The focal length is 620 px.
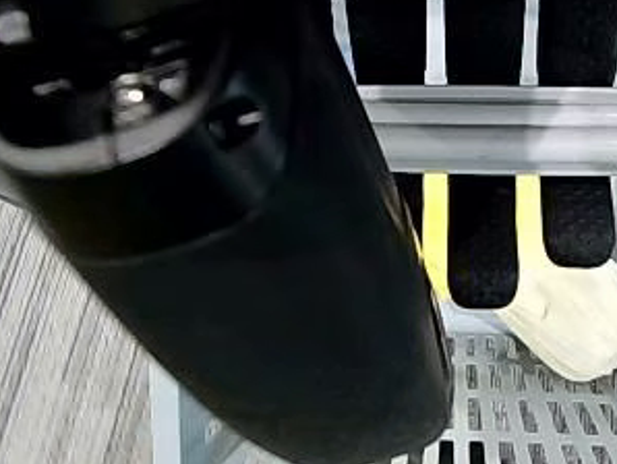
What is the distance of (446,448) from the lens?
35.0cm

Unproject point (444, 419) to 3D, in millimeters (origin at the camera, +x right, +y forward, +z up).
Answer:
(23, 105, -32)

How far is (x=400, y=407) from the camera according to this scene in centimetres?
9.2

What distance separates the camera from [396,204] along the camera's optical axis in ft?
0.257

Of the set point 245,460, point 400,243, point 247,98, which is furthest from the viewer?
point 245,460

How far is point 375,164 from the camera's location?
7.0 centimetres

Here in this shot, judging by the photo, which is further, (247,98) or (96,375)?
(96,375)

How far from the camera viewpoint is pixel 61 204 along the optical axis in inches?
2.40

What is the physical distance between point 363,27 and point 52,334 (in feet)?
2.351

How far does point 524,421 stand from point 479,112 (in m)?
0.294

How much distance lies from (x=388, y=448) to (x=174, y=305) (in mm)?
48

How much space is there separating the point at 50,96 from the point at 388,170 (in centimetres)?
3.6

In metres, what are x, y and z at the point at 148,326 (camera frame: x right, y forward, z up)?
(-0.016, 0.072, -0.010)

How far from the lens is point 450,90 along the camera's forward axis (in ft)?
0.334

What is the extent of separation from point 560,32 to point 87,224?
86 mm

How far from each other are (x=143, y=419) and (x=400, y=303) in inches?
25.99

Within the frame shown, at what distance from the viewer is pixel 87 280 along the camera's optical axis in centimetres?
7.0

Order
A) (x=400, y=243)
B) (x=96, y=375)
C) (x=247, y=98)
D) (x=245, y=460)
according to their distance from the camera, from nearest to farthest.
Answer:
(x=247, y=98)
(x=400, y=243)
(x=245, y=460)
(x=96, y=375)

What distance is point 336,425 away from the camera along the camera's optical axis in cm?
8.8

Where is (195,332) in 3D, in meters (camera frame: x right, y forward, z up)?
(-0.011, 0.072, -0.011)

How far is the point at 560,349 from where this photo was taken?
0.367 metres

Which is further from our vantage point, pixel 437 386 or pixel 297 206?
pixel 437 386
